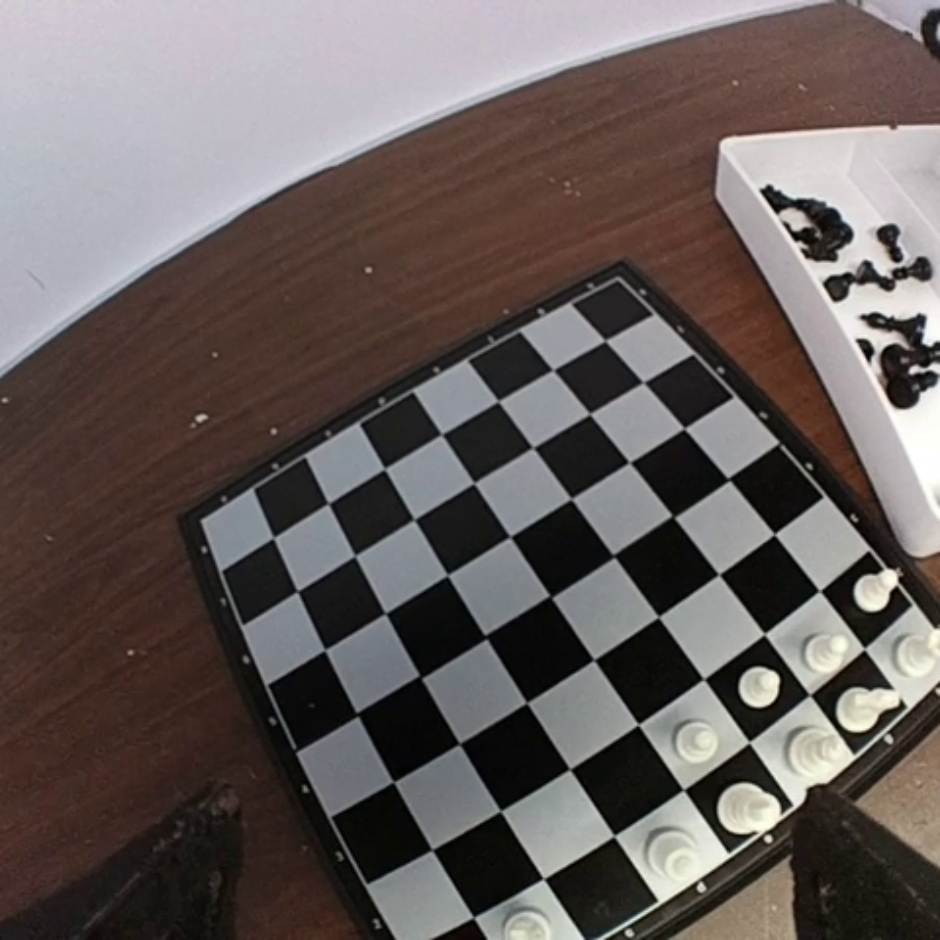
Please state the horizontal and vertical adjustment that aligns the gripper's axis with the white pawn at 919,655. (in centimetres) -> 16 cm right / 7 cm down
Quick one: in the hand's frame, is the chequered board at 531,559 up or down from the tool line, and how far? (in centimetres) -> 6 cm down
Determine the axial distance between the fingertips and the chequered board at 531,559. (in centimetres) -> 18 cm
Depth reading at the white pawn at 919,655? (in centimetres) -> 23 cm
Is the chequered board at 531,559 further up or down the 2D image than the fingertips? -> up
